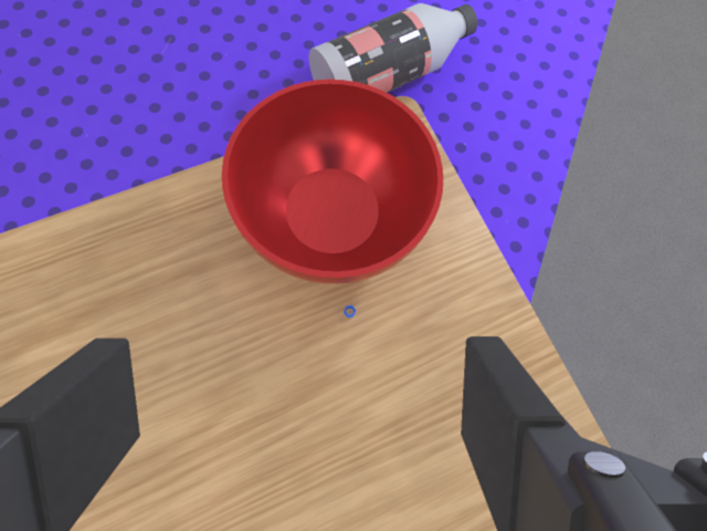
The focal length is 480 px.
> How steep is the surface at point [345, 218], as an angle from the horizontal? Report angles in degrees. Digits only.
0
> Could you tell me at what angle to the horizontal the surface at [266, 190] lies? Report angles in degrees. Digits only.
44
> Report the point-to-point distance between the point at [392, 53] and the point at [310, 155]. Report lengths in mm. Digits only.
121
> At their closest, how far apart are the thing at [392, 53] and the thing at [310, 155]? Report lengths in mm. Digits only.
13
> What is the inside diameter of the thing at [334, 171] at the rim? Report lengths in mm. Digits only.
167
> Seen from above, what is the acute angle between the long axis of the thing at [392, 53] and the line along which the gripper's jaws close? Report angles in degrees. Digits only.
30
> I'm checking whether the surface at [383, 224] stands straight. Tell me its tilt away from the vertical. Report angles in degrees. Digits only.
54
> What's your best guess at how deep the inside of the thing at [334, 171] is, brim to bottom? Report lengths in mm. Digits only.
72
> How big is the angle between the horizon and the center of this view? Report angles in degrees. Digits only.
72
